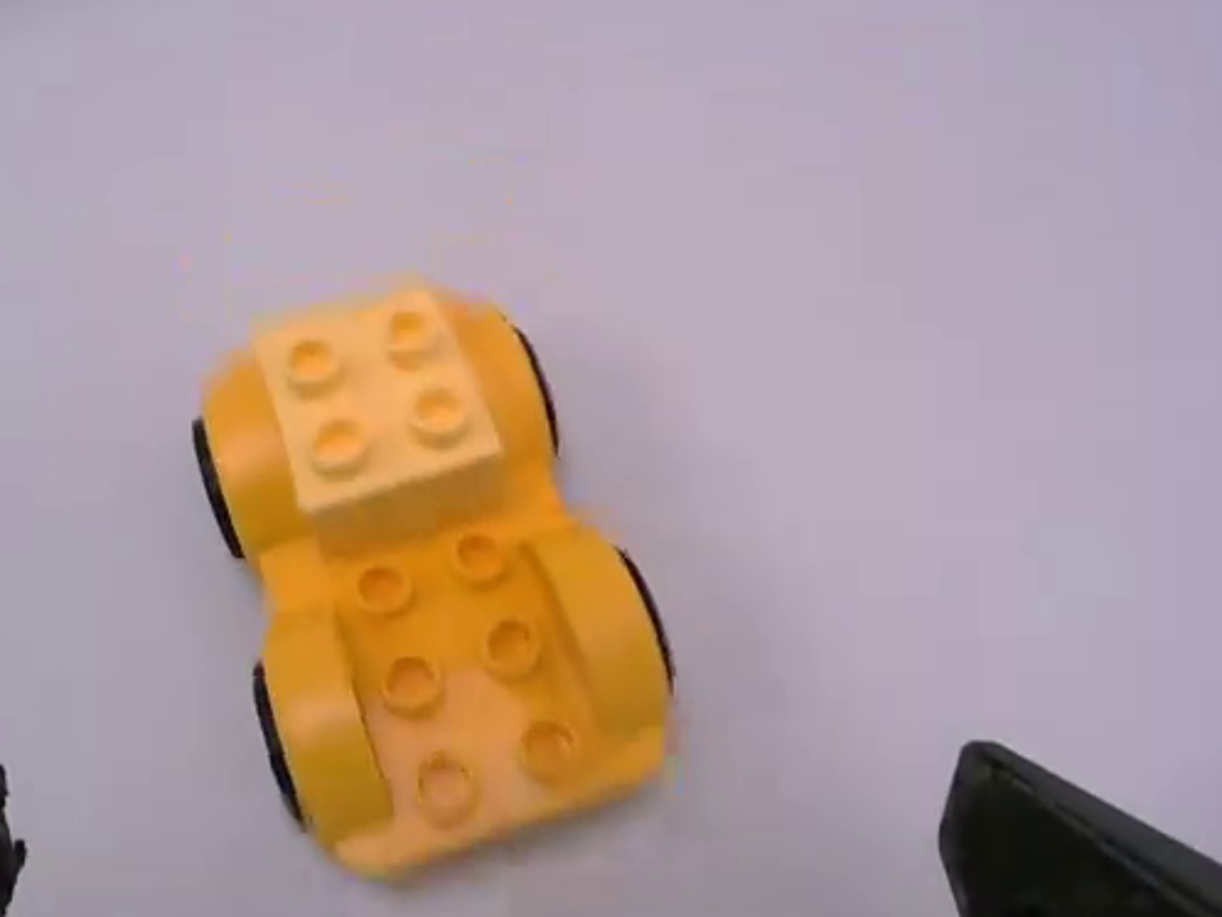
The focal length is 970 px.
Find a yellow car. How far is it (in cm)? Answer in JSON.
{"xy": [463, 674], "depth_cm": 14.5}
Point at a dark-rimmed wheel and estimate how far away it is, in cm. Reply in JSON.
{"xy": [202, 441], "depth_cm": 16.2}
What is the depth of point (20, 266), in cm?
21.9
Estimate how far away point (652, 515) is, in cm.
18.1
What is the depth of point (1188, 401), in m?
0.19
